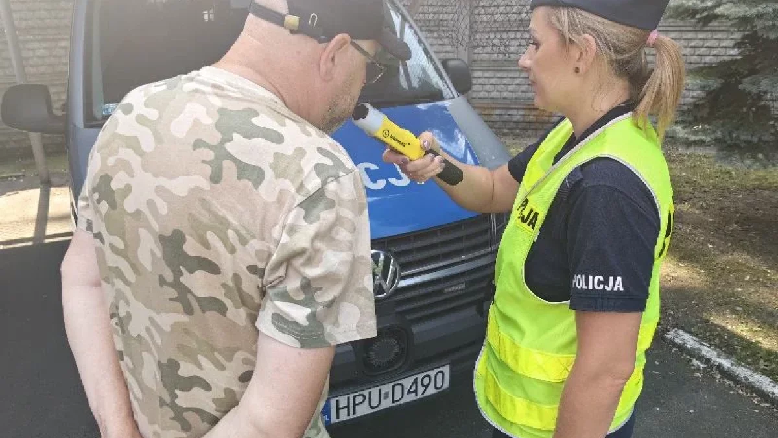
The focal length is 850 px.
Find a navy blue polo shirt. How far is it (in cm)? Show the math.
Position in the image: (594, 233)
Opposite edges: (592, 124), (596, 310)
Span in pixels = √((596 - 592)² + (310 - 124)²) = 186 px
Physical span ≈ 41.0 cm
Distance from the camera = focal length × physical span / span in pixels = 850 × 41.0 / 186 = 187.4 cm
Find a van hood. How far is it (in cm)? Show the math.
Position in the image: (396, 186)
Opposite edges: (396, 235), (417, 105)
Span in pixels = √((417 - 396)² + (235 - 105)²) = 132 px
Physical span ≈ 50.1 cm
Distance from the camera = focal length × physical span / span in pixels = 850 × 50.1 / 132 = 322.6 cm
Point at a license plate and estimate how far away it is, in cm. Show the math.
Position in the image: (385, 396)
Opposite edges: (323, 414), (448, 376)
Span in pixels = √((448 - 323)² + (414 - 376)²) = 131 px
Physical span ≈ 48.4 cm
Distance from the camera = focal length × physical span / span in pixels = 850 × 48.4 / 131 = 314.0 cm
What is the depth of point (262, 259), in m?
1.60
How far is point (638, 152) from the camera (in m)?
1.93
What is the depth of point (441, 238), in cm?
321.0
